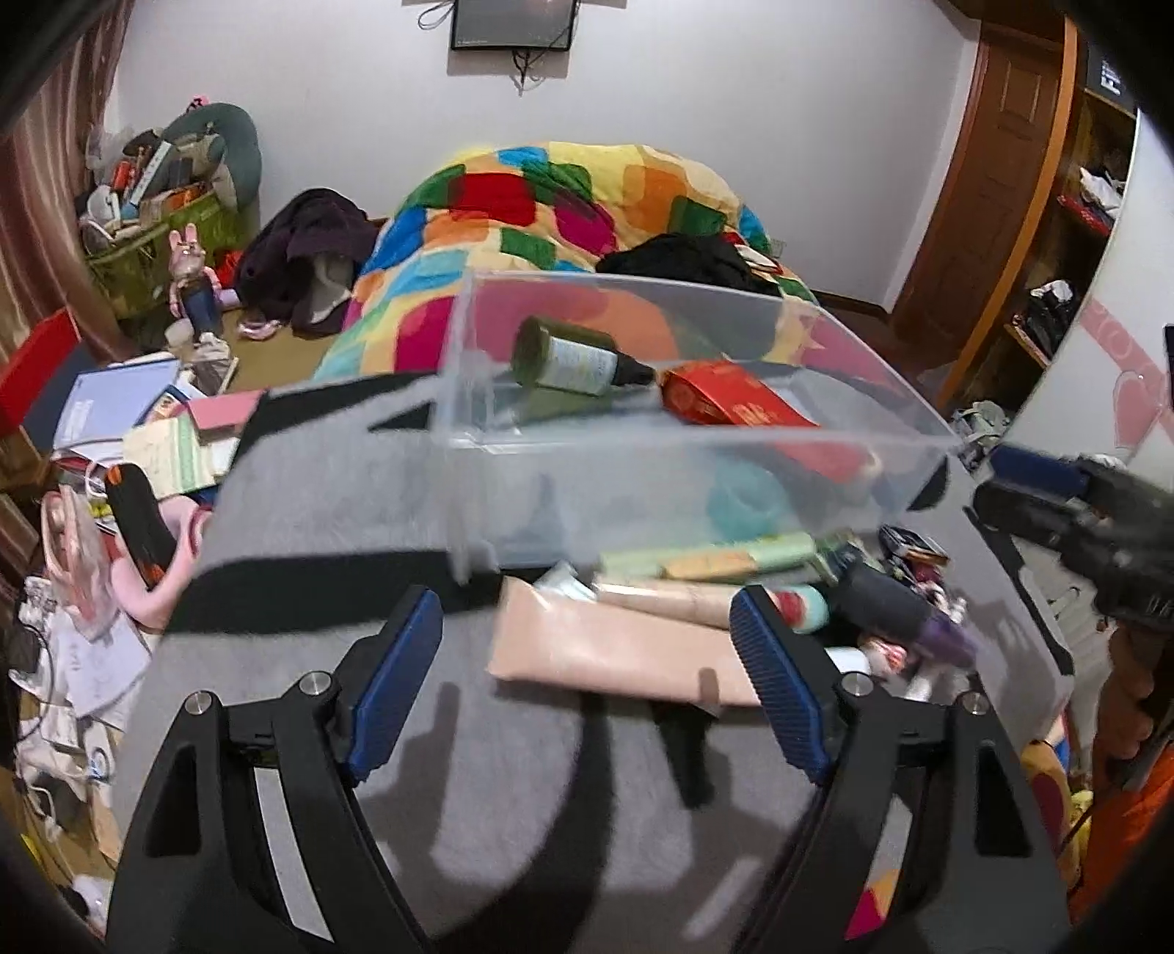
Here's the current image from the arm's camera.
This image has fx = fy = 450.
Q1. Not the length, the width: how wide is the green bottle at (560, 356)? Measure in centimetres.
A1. I'd say 3.8 cm.

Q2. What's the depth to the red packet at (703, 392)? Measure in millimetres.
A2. Maybe 258 mm.

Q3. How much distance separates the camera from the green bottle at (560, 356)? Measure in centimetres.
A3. 24.0 cm or so.

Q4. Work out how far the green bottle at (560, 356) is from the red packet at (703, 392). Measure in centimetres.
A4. Just about 8.6 cm.

